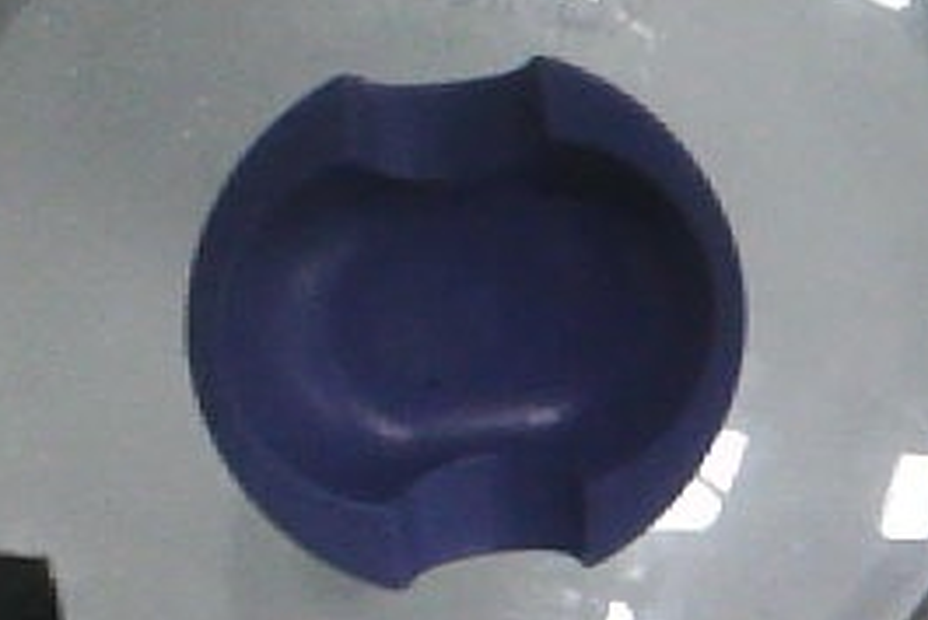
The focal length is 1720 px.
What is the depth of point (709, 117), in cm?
24.1
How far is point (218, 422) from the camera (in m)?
0.18
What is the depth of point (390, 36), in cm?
23.6
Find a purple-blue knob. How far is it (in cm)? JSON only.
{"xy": [474, 324], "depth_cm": 19.2}
